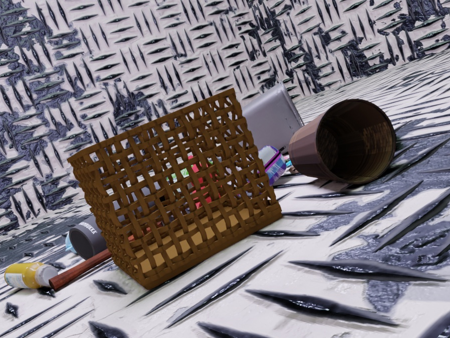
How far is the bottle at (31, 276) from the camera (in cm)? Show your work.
Opposite edges: (4, 273), (58, 273)
Actual size across the view ≈ 11.1 cm
Apparent size = 58 - 4 = 54 px
Focal length ≈ 460 px
Distance from the camera = focal length × actual size / apparent size = 460 × 11.1 / 54 = 94.6 cm
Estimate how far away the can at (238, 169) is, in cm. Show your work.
Opposite edges: (225, 170), (252, 170)
Actual size across the view ≈ 6.9 cm
Apparent size = 252 - 225 = 27 px
Distance from the camera = focal length × actual size / apparent size = 460 × 6.9 / 27 = 117.6 cm
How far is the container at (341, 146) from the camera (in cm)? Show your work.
Opposite edges: (289, 141), (396, 141)
Actual size across the view ≈ 18.3 cm
Apparent size = 396 - 289 = 107 px
Distance from the camera = focal length × actual size / apparent size = 460 × 18.3 / 107 = 78.7 cm
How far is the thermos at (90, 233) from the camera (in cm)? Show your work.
Opposite edges: (66, 243), (150, 192)
Actual size across the view ≈ 22.2 cm
Apparent size = √((150 - 66)² + (243 - 192)²) = 98 px
Distance from the camera = focal length × actual size / apparent size = 460 × 22.2 / 98 = 104.2 cm
